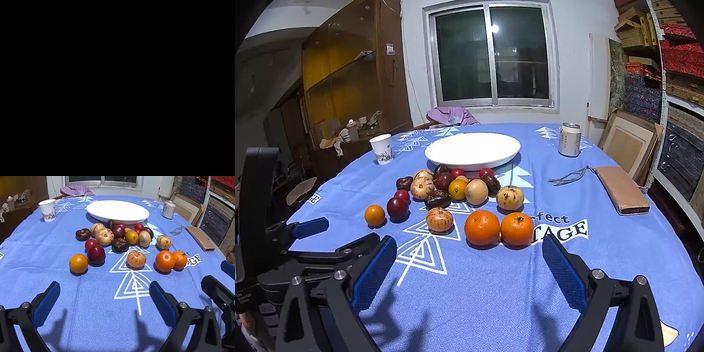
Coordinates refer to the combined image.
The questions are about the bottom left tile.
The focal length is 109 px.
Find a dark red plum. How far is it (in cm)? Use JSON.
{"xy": [96, 254], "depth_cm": 21.2}
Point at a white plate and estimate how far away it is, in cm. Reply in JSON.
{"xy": [117, 210], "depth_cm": 46.7}
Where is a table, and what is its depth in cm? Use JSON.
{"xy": [18, 277], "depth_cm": 18.2}
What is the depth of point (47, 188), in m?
1.200
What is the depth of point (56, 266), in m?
0.217
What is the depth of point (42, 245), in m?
0.270
